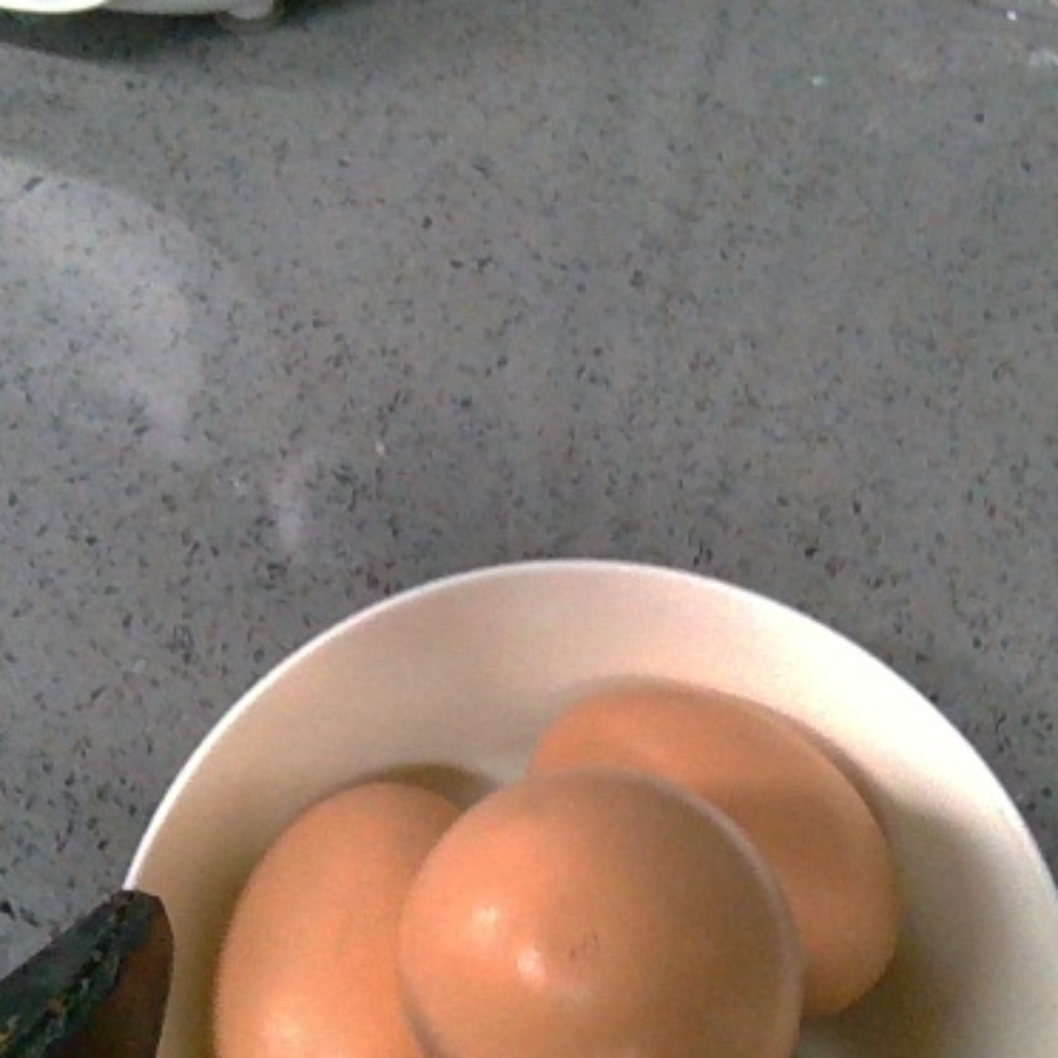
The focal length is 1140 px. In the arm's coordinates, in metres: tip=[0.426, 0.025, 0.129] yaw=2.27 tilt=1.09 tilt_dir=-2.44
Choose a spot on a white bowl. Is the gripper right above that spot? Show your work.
White bowl: at (445, 649)
Going straight down, the gripper lands at: (607, 937)
Gap right in the picture: about -0.019 m
Gap up in the picture: about 0.054 m
Picture right, in the arm's axes = (cos(yaw), sin(yaw)) = (cos(2.27), sin(2.27)) = (-0.644, 0.765)
Picture up, in the arm's axes = (-sin(yaw), cos(yaw)) = (-0.765, -0.644)
Move = gap right * picture right + gap up * picture up = -0.019 * (-0.644, 0.765) + 0.054 * (-0.765, -0.644) = (-0.029, -0.049) m
Goal = tip + move = (0.426, 0.025) + (-0.029, -0.049) = (0.397, -0.024) m
Distance to move = sqrt((-0.029)^2 + (-0.049)^2) = 0.057 m
Lined up (within 0.02 m)? 0.057 >= 0.02, so no
